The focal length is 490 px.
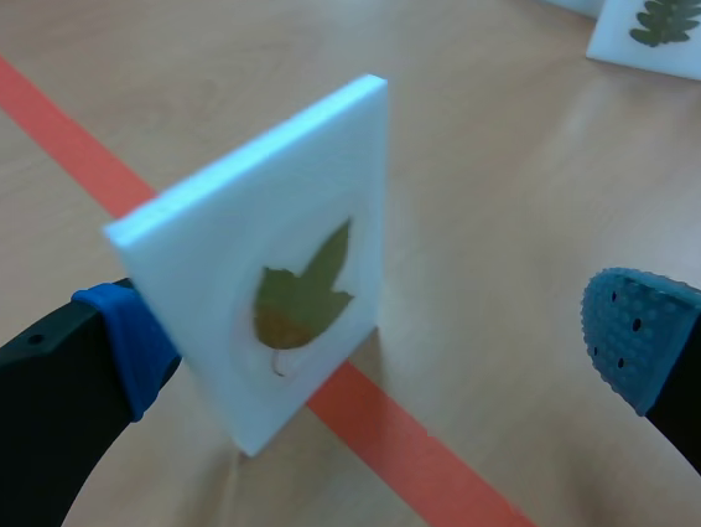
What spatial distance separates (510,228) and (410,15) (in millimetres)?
168

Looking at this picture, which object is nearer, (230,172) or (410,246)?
(230,172)

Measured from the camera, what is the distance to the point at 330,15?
0.288 m

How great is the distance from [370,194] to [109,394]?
69mm

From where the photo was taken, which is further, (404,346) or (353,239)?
(404,346)

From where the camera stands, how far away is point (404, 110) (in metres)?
0.235

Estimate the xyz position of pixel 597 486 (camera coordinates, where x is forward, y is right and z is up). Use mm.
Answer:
(135, 70, -63)

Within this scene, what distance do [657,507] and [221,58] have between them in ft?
0.874

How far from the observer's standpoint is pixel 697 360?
0.082 m

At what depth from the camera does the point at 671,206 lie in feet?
0.655

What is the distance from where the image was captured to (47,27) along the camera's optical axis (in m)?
0.278

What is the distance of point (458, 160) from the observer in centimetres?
21.4

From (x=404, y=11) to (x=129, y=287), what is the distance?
26.4cm

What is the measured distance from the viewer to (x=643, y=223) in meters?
0.194

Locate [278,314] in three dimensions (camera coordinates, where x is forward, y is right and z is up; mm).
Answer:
(110, -16, -11)

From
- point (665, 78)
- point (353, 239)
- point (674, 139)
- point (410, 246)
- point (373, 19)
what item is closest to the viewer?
point (353, 239)

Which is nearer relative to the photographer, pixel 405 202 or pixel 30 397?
pixel 30 397

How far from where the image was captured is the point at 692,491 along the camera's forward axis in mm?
134

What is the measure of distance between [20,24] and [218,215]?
0.291 meters

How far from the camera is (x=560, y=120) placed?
232mm

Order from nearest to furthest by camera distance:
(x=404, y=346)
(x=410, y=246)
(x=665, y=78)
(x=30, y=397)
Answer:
(x=30, y=397)
(x=404, y=346)
(x=410, y=246)
(x=665, y=78)

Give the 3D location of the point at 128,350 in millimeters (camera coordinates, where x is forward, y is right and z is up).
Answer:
(88, -40, -16)

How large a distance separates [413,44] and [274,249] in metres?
0.215
